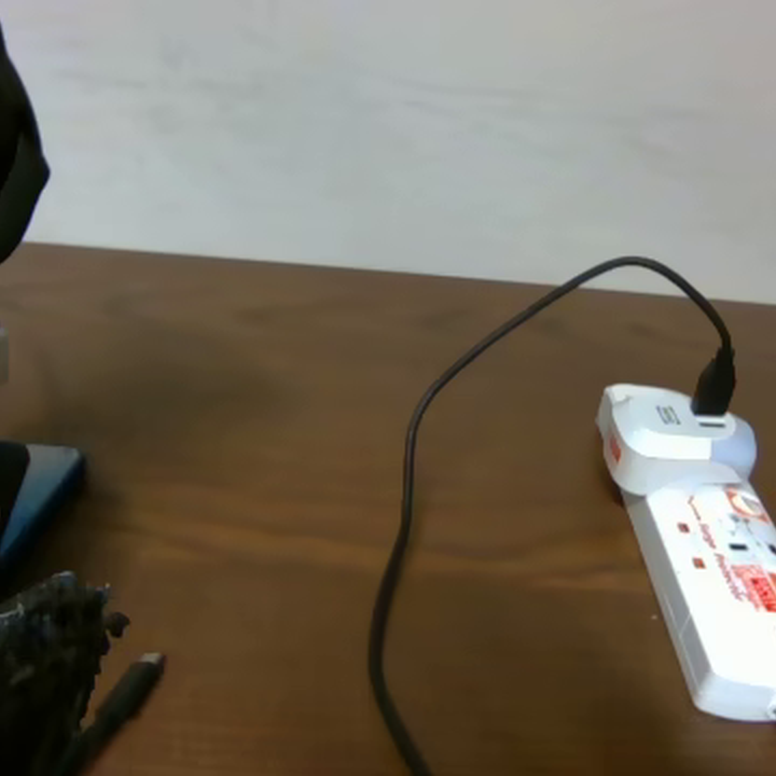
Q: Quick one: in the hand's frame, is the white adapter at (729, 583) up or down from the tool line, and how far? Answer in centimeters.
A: Down: 12.7 cm
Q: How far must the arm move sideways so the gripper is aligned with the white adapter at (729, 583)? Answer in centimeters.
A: Right: 12.4 cm
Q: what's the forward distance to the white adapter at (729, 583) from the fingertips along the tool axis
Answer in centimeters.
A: 16.2 cm
